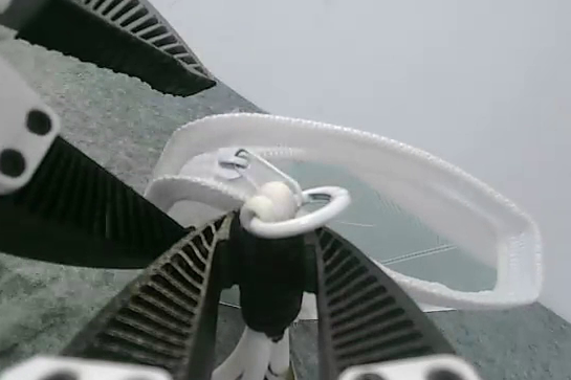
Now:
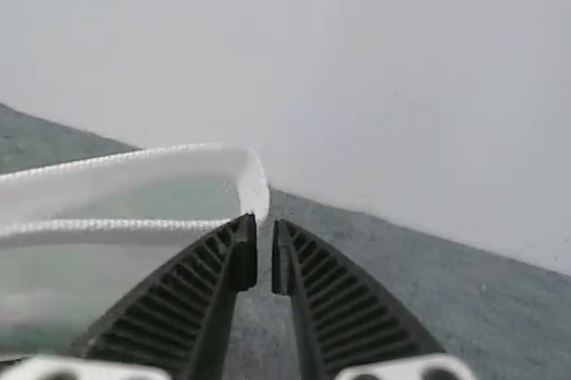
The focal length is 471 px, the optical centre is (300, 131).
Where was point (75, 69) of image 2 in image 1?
[274, 50]
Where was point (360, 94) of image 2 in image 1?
[538, 155]
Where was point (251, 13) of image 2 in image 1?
[453, 44]
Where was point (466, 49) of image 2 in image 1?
out of view
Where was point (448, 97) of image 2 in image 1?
out of view
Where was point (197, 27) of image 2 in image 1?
[395, 43]
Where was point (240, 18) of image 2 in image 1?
[440, 46]
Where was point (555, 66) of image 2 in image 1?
out of view
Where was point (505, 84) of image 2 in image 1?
out of view
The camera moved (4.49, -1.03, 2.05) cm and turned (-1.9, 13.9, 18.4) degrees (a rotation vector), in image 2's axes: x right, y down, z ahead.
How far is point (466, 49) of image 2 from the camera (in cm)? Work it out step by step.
In image 1: out of view, so can't triangulate
Depth ≈ 42.1 cm
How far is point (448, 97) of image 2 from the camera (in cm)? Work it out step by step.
In image 1: out of view, so can't triangulate
Depth ≈ 44.0 cm
